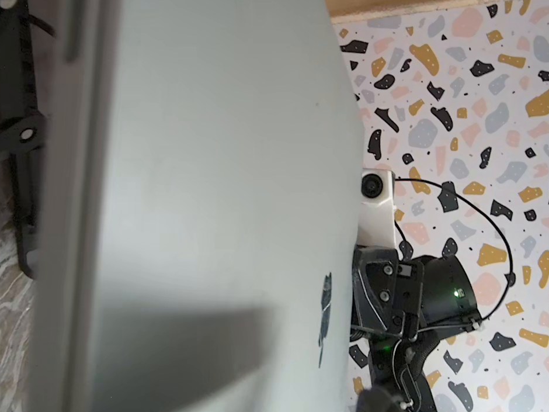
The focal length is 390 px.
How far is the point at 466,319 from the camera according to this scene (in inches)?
16.36

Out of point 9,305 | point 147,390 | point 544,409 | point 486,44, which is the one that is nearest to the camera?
point 147,390

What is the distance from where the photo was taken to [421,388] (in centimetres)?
42.7

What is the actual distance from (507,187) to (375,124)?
26.7 cm

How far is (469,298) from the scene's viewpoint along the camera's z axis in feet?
1.36

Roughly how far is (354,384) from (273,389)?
50.8 centimetres

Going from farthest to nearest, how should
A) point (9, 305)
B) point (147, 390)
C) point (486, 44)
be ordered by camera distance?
point (486, 44) > point (9, 305) > point (147, 390)

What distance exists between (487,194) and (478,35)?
294 mm

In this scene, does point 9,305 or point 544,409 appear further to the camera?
point 544,409

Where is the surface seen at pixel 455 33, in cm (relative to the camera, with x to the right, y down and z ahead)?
(35.7, -32.1, 79.6)

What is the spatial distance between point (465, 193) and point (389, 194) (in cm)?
48.2

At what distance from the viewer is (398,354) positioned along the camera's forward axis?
41.6cm

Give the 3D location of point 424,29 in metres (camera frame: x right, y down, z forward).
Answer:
(0.299, -0.334, 0.804)

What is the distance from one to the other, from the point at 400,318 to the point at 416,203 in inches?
19.40

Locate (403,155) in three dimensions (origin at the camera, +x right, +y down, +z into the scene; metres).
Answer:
(0.254, -0.096, 0.805)

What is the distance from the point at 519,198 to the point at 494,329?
9.11 inches

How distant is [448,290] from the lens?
41.2 cm

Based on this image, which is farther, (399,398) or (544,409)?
(544,409)

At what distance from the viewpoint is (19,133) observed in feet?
0.71

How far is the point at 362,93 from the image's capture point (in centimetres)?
81.9

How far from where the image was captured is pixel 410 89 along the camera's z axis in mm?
806

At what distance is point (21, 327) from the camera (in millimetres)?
309

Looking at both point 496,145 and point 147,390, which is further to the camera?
point 496,145
